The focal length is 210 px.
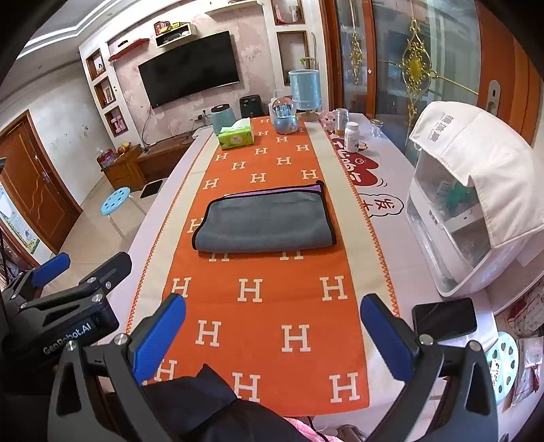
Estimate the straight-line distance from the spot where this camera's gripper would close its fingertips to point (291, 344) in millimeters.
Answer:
216

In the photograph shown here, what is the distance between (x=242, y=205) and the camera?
509 millimetres

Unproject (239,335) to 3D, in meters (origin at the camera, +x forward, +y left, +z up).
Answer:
(0.313, 0.056, -0.168)

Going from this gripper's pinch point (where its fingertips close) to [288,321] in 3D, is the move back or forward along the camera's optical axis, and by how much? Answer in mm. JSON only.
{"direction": "forward", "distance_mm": 192}

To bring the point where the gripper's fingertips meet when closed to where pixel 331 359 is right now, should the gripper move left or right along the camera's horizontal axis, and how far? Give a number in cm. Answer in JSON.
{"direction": "right", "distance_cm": 8.8}

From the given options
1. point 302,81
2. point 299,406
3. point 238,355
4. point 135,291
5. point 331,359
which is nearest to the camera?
point 299,406

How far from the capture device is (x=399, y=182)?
51.3cm

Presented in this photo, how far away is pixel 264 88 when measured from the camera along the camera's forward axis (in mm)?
1836

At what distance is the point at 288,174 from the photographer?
0.585 metres

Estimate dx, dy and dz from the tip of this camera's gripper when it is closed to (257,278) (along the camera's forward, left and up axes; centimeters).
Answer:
(25.1, 3.0, -4.7)

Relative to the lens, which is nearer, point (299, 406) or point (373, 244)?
point (299, 406)

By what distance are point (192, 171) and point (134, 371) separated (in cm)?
73.4

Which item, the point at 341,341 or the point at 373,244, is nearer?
the point at 341,341

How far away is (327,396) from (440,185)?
41.3 centimetres

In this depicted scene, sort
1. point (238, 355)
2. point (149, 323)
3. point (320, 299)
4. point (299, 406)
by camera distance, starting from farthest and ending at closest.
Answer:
point (320, 299)
point (238, 355)
point (299, 406)
point (149, 323)

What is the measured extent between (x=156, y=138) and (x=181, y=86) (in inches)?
31.59

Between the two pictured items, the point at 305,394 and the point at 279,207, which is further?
the point at 279,207

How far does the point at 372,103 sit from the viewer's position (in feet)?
2.579

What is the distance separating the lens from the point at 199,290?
1.241ft

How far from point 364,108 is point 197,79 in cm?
175.2

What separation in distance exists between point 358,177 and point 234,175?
0.372 m

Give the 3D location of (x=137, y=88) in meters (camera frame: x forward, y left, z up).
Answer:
(1.610, 1.610, 1.730)

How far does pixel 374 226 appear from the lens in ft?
1.386

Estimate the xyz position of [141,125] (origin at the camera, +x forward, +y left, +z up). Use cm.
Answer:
(200.3, 169.1, 139.3)

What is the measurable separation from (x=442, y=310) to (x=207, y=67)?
97.51 inches

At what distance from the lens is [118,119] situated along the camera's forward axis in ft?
5.987

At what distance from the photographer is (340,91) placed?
1.309 meters
